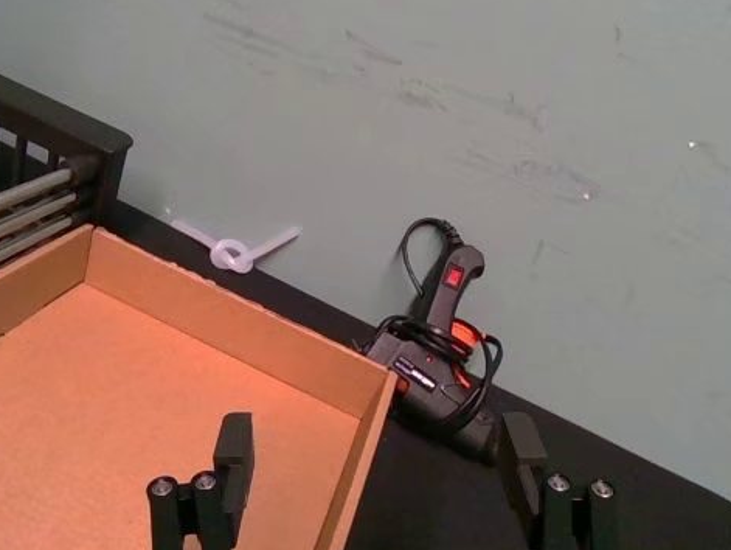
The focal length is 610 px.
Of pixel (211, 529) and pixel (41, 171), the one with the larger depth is pixel (41, 171).
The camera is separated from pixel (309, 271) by 44.9 centimeters.
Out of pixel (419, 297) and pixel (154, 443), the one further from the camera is pixel (419, 297).
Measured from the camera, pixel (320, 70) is 38.9 centimeters away.
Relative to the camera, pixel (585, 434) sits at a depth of 42.9 centimeters.
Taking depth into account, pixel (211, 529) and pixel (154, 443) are 16.4 centimeters apart.
